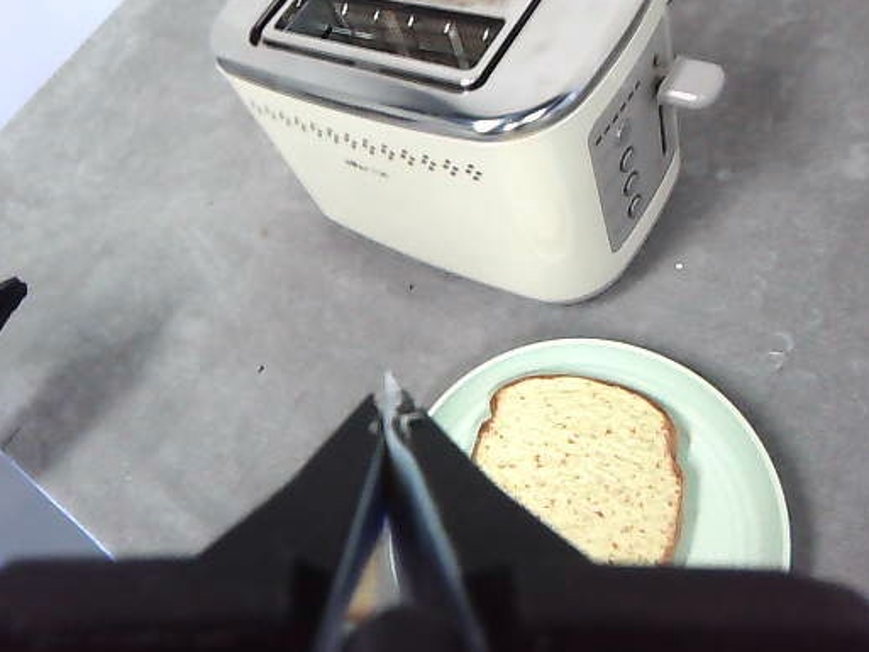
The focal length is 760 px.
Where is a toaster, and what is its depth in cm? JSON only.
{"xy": [495, 139], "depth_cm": 35.4}
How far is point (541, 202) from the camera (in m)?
0.386
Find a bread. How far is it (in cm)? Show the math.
Position in the image: (581, 449)
Edge pixels: (482, 431), (679, 497)
Apparent span = sqrt((679 - 482)^2 + (497 - 431)^2) = 208 px
Real span ≈ 11.0 cm
Depth = focal length * real span / apparent span = 760 * 11.0 / 208 = 40.2 cm
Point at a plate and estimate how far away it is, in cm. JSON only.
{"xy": [736, 525], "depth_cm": 38.5}
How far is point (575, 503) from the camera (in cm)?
39.9
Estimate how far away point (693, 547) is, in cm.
39.0
